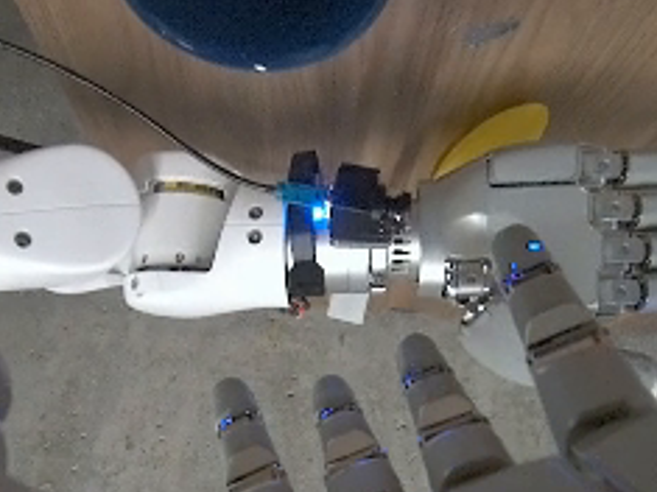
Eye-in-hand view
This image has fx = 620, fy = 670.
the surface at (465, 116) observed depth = 43.6 centimeters
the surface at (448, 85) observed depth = 40.7 centimeters
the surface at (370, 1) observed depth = 20.2 centimeters
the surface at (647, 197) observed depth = 36.4 centimeters
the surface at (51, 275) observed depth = 31.4 centimeters
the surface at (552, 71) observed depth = 39.3 centimeters
